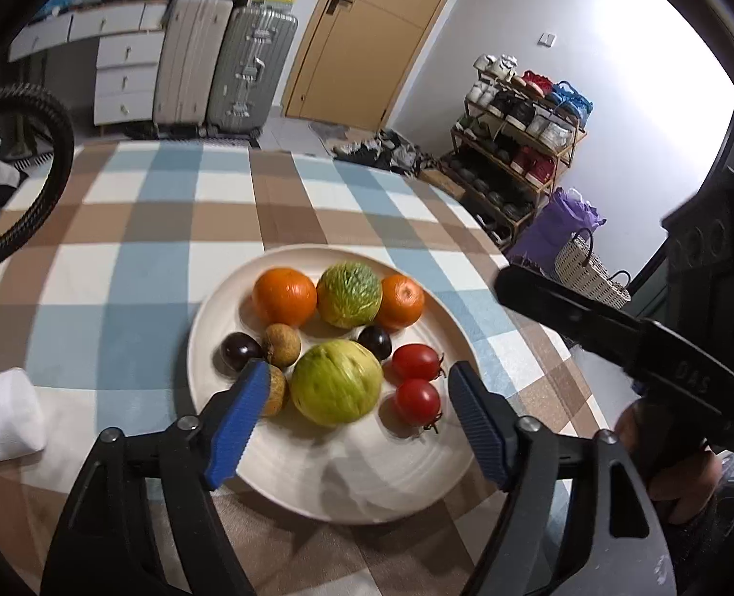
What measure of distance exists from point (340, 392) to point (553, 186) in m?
1.782

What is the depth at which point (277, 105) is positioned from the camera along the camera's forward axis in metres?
2.005

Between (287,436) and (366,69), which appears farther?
(366,69)

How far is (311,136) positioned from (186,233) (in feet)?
6.675

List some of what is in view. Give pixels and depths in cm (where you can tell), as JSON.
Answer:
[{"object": "cream plate", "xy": [338, 474], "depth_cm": 16.1}, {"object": "green netted melon", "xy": [349, 295], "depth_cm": 20.8}, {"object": "white roll", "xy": [8, 416]}, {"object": "yellow-green fruit", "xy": [337, 383], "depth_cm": 15.3}, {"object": "table", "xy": [126, 271], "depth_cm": 18.6}, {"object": "woven basket", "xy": [588, 271], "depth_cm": 90.9}]

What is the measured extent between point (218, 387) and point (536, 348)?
366 mm

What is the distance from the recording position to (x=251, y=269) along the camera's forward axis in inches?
8.41

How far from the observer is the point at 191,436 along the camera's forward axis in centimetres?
6.7

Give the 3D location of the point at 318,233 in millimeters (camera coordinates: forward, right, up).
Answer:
(319, -53, 71)

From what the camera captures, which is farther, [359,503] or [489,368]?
[489,368]

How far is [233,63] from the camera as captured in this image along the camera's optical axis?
104.9 cm

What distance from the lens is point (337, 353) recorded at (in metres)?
0.161

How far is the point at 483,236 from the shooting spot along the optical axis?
0.506m

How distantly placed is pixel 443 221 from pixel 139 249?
1.418ft

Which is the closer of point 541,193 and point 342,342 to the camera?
point 342,342

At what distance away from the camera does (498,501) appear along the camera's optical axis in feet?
0.606

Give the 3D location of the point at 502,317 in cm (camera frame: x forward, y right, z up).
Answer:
(35.7, 17.6, -2.7)

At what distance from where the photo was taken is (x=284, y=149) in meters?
1.616
